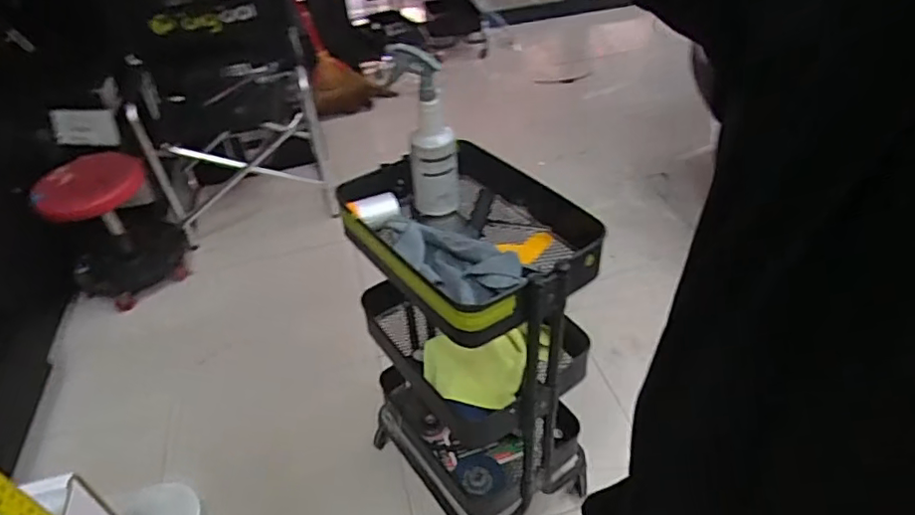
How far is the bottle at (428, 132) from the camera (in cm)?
106.7
